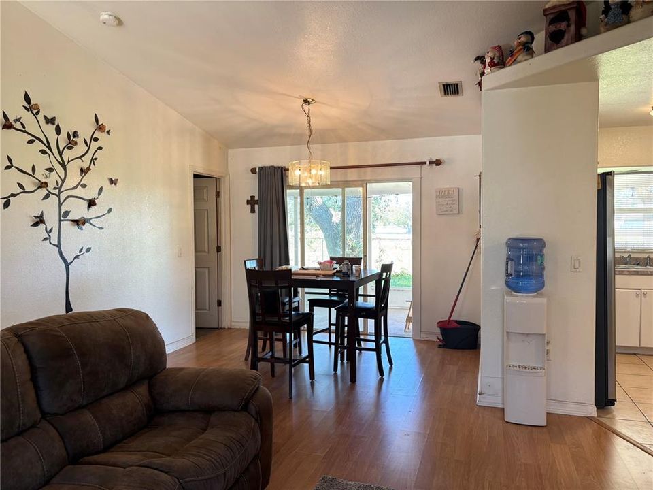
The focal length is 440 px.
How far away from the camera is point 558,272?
3.17 meters

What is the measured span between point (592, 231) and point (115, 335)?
3.08m

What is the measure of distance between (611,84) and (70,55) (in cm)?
426

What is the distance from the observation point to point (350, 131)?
206 inches

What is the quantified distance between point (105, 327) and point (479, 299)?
416cm

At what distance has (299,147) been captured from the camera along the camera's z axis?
5789 mm

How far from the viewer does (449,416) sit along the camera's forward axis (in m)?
3.13

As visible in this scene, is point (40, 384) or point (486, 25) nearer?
point (40, 384)

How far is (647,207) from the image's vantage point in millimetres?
4918

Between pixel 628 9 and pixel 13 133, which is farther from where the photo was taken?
pixel 13 133

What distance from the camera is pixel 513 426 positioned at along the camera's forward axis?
296 cm

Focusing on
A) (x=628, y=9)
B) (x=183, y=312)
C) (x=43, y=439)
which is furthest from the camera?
(x=183, y=312)

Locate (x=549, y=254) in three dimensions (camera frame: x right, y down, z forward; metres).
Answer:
(1.62, 0.07, 3.18)

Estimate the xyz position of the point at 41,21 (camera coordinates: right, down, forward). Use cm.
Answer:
(-219, -171, 336)

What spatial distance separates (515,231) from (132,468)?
112 inches

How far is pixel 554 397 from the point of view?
3180mm

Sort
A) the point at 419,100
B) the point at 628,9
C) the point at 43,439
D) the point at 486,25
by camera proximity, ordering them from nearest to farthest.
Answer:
the point at 43,439, the point at 628,9, the point at 486,25, the point at 419,100

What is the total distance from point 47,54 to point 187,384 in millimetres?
2909

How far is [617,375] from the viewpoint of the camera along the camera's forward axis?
4.05m

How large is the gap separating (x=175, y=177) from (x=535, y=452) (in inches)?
169

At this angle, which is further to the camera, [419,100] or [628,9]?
[419,100]

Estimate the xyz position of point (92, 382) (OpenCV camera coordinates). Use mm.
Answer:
(-998, 588, 1873)

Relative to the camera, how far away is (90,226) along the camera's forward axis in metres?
3.83
